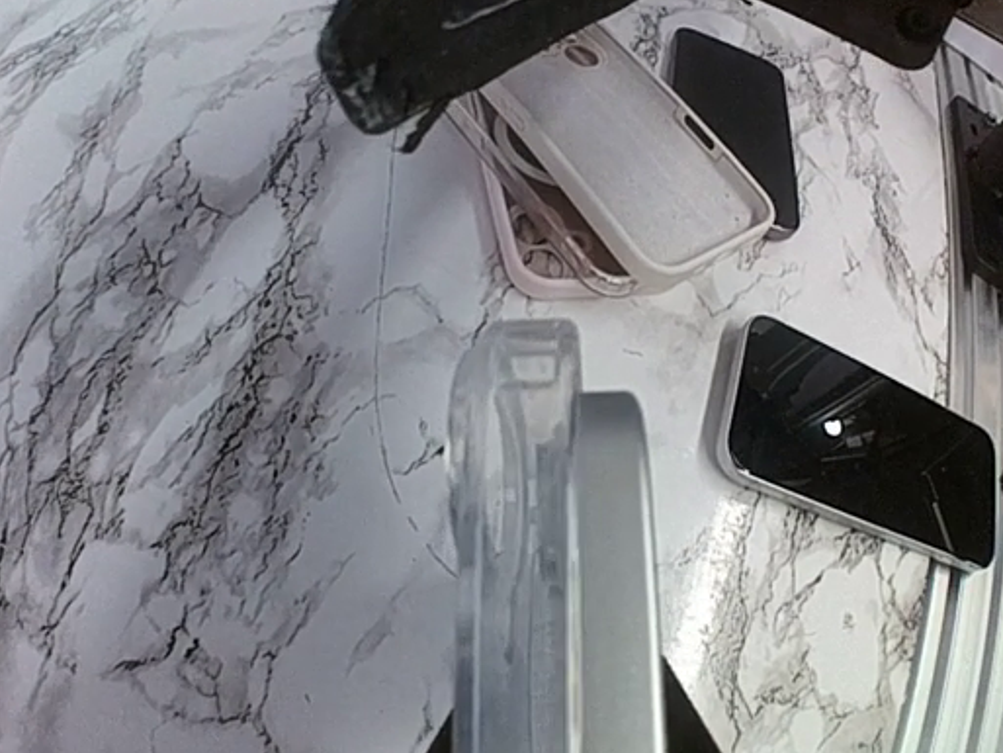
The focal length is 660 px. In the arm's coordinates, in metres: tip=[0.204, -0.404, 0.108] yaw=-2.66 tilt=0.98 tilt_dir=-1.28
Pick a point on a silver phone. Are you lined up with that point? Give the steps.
Silver phone: pixel (605, 601)
Spot straight below the gripper: (482, 683)
Gap right in the picture ≈ -0.010 m (as if seen from straight overhead; perspective puts the point's pixel right of the landing spot)
Gap up in the picture ≈ 0.007 m
Picture right, in the arm's axes = (cos(yaw), sin(yaw)) = (cos(-2.66), sin(-2.66)) = (-0.886, -0.463)
Picture up, in the arm's axes = (-sin(yaw), cos(yaw)) = (0.463, -0.886)
Move = gap right × picture right + gap up × picture up = -0.010 × (-0.886, -0.463) + 0.007 × (0.463, -0.886) = (0.012, -0.002) m
New position = tip + move = (0.204, -0.404) + (0.012, -0.002) = (0.216, -0.406) m
Distance to move = √(0.012² + (-0.002)²) = 0.012 m
Lined up (within 0.02 m)? 0.012 < 0.02, so yes
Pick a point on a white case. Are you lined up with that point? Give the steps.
White case: pixel (614, 171)
Spot straight below the gripper: (482, 683)
Gap right in the picture ≈ 0.039 m
Gap up in the picture ≈ 0.180 m
Picture right, in the arm's axes = (cos(yaw), sin(yaw)) = (cos(-2.66), sin(-2.66)) = (-0.886, -0.463)
Picture up, in the arm's axes = (-sin(yaw), cos(yaw)) = (0.463, -0.886)
Move = gap right × picture right + gap up × picture up = 0.039 × (-0.886, -0.463) + 0.180 × (0.463, -0.886) = (0.049, -0.178) m
New position = tip + move = (0.204, -0.404) + (0.049, -0.178) = (0.253, -0.582) m
Distance to move = √(0.049² + (-0.178)²) = 0.185 m
Lined up (within 0.02 m)? 0.185 ≥ 0.02, so no
